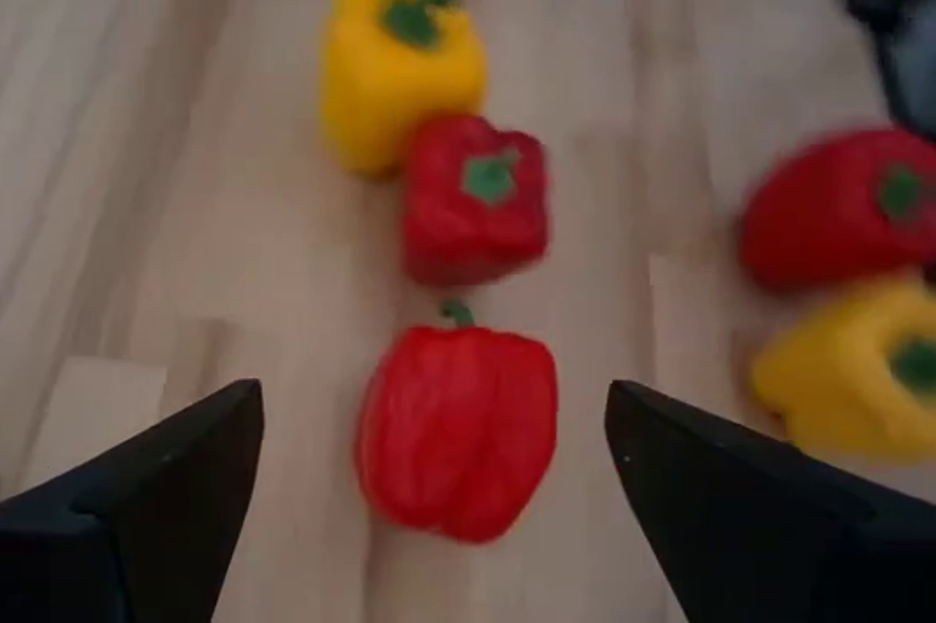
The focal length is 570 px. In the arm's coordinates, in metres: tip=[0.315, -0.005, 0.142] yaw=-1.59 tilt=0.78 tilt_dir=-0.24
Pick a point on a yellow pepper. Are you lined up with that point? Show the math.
Yellow pepper: pixel (405, 53)
Where the gripper would land if lowered straight down: (363, 475)
Offset right in the image ~ 0.008 m
Offset up in the image ~ 0.158 m
Image right, in the arm's axes = (cos(yaw), sin(yaw)) = (cos(-1.59), sin(-1.59)) = (-0.019, -1.000)
Image up, in the arm's axes = (-sin(yaw), cos(yaw)) = (1.000, -0.019)
Move = offset right * image right + offset up * image up = 0.008 * (-0.019, -1.000) + 0.158 * (1.000, -0.019) = (0.158, -0.011) m
New position = tip + move = (0.315, -0.005) + (0.158, -0.011) = (0.473, -0.016) m
Length of the move = sqrt(0.158**2 + (-0.011)**2) = 0.158 m
Lined up (within 0.02 m)? 0.158 >= 0.02, so no
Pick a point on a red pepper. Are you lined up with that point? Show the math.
Red pepper: pixel (454, 444)
Where the gripper would land if lowered straight down: (363, 475)
Offset right in the image ~ 0.028 m
Offset up in the image ~ 0.010 m
Image right, in the arm's axes = (cos(yaw), sin(yaw)) = (cos(-1.59), sin(-1.59)) = (-0.019, -1.000)
Image up, in the arm's axes = (-sin(yaw), cos(yaw)) = (1.000, -0.019)
Move = offset right * image right + offset up * image up = 0.028 * (-0.019, -1.000) + 0.010 * (1.000, -0.019) = (0.009, -0.028) m
New position = tip + move = (0.315, -0.005) + (0.009, -0.028) = (0.324, -0.033) m
Length of the move = sqrt(0.009**2 + (-0.028)**2) = 0.029 m
Lined up (within 0.02 m)? 0.029 >= 0.02, so no
